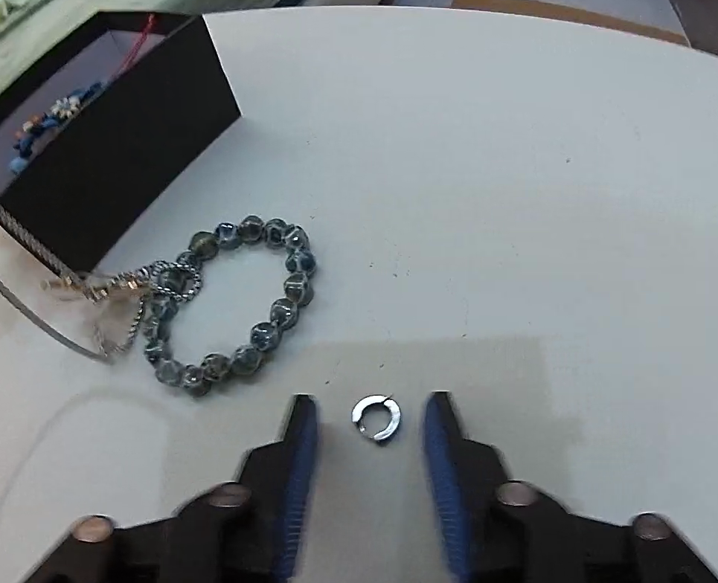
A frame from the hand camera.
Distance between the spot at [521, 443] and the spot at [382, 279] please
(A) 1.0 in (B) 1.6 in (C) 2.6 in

C

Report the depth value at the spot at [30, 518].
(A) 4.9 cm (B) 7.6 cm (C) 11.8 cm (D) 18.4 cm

C

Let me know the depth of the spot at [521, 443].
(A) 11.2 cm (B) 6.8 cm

A

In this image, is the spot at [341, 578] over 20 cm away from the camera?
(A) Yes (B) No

B

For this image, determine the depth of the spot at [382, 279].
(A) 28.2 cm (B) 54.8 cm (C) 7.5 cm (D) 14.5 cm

D

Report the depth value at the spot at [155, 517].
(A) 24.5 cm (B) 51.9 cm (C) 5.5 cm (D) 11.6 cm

D

